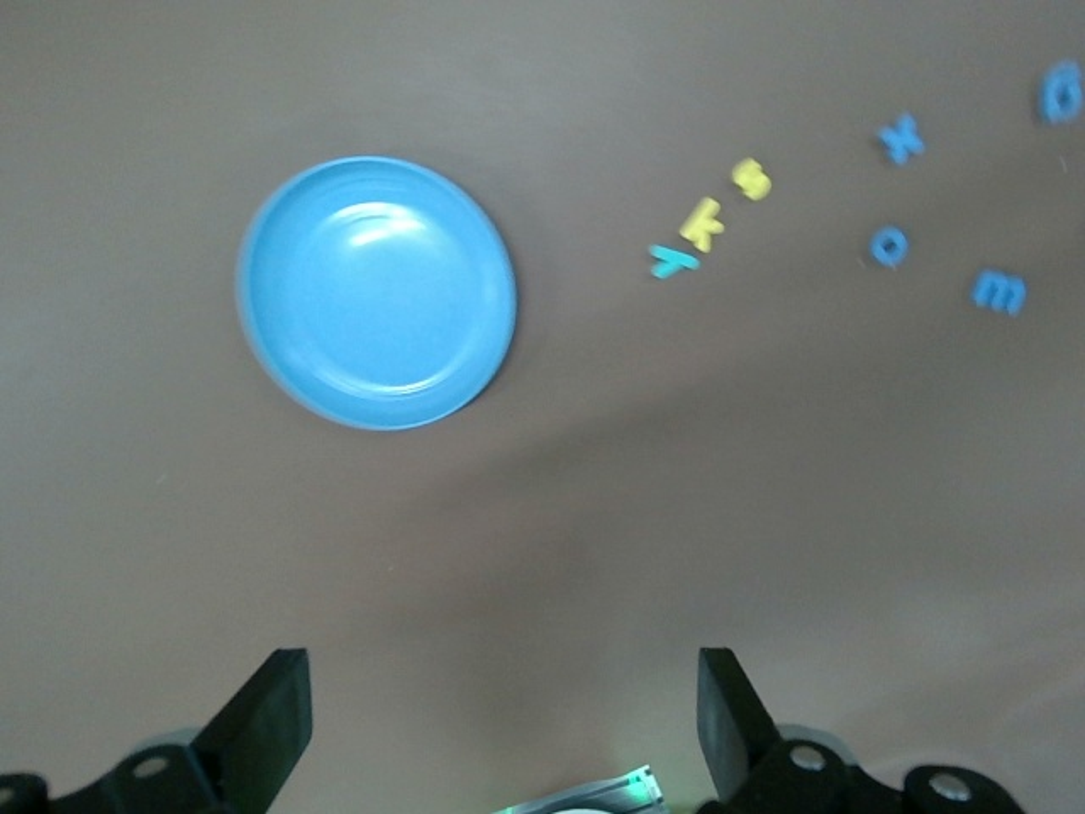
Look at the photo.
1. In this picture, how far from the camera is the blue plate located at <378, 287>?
Around 49.1 cm.
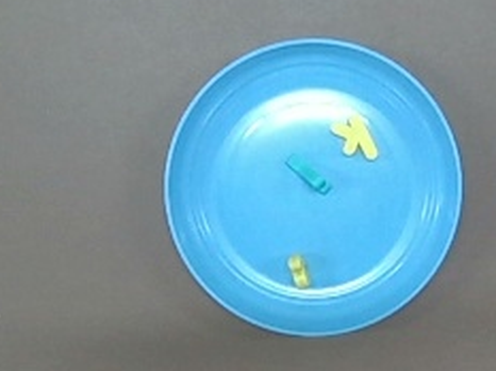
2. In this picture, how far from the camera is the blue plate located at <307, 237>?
Around 56.9 cm.
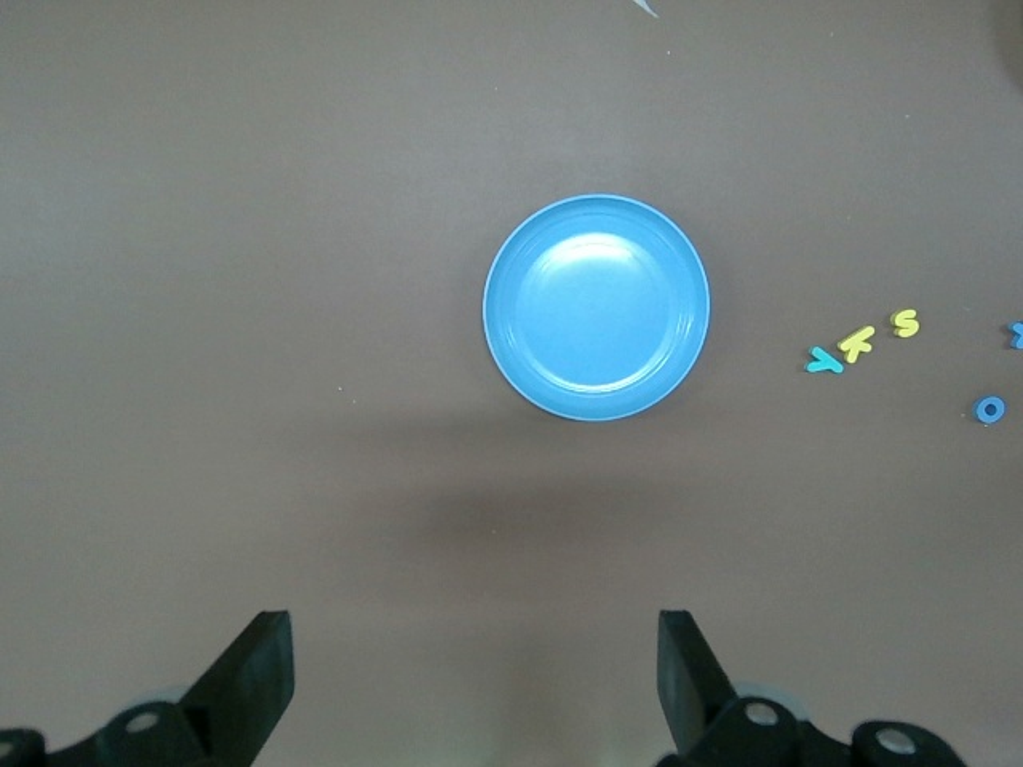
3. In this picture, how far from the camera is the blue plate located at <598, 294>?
Around 55.6 cm.
